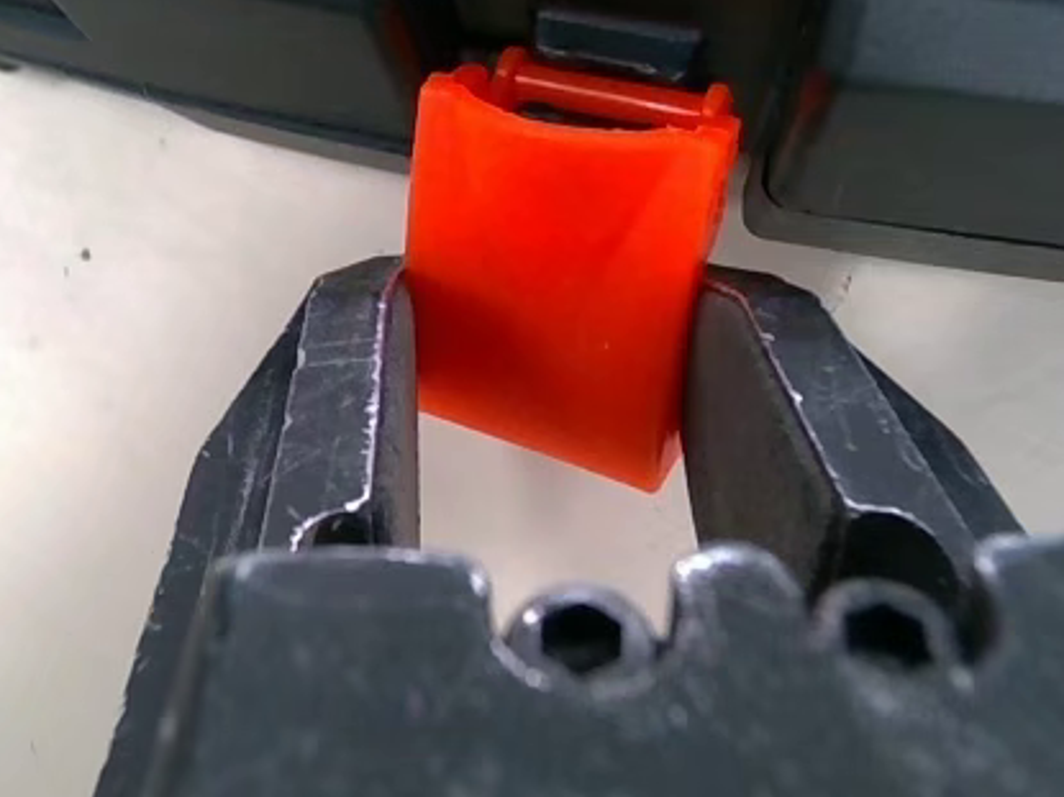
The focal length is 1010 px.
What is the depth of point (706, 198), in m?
0.086
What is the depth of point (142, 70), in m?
0.104
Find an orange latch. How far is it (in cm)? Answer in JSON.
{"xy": [560, 239], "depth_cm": 8.9}
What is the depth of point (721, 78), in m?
0.092
